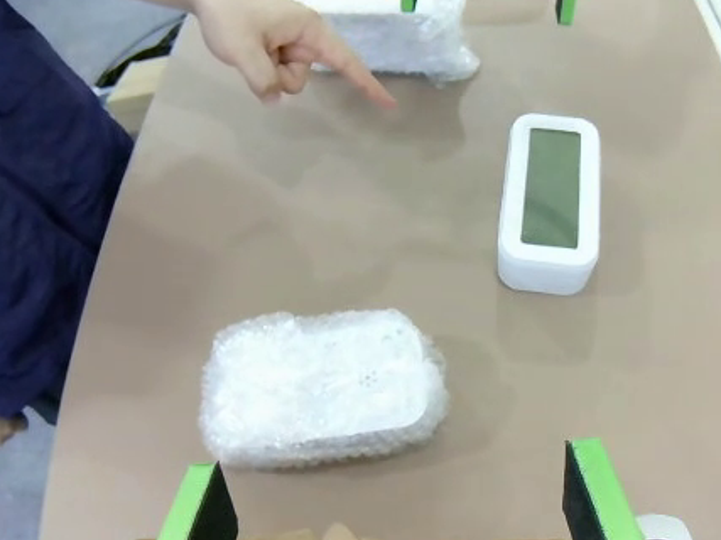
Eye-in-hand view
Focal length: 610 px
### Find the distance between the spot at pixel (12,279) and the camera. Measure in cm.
The depth is 53.1 centimetres.

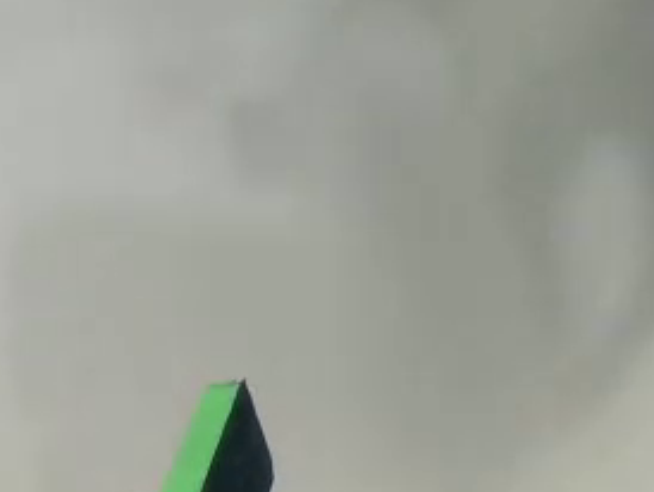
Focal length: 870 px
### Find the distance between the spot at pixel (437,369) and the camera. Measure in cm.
The depth is 31.7 centimetres.

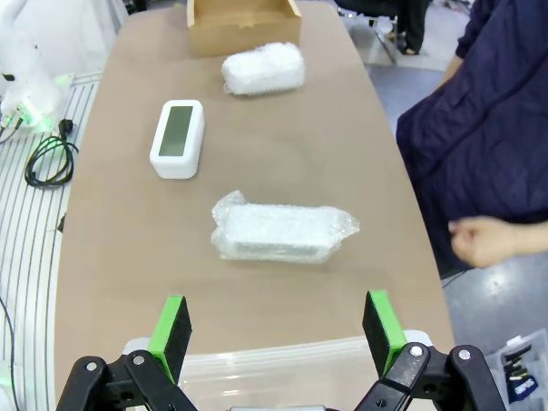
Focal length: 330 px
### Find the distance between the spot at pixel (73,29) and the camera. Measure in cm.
The depth is 147.0 centimetres.

